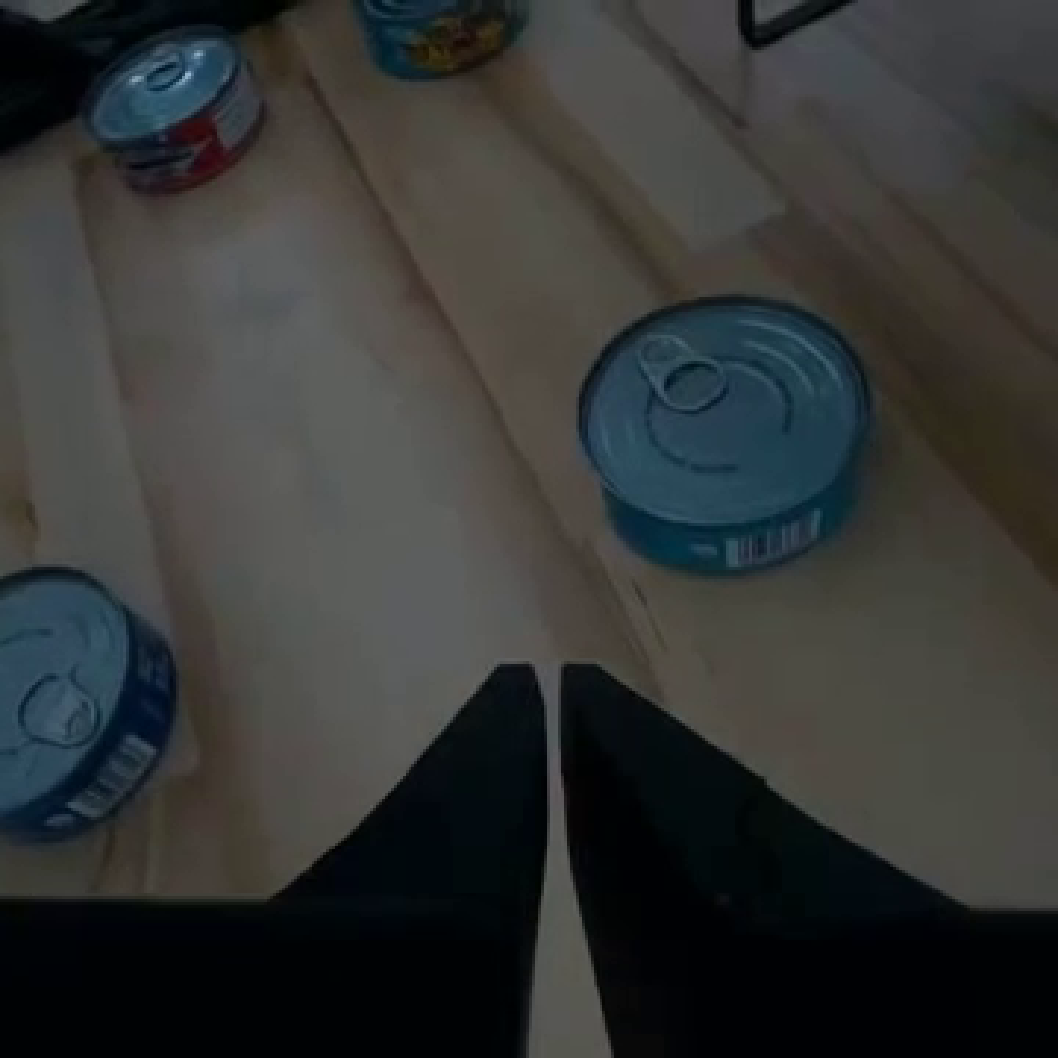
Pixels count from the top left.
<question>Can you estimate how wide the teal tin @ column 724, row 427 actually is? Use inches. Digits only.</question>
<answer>3</answer>
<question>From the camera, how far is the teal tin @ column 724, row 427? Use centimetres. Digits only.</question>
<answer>29</answer>
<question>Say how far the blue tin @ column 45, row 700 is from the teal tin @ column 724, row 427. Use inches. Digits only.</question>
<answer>9</answer>
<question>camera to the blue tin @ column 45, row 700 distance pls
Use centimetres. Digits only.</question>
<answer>30</answer>
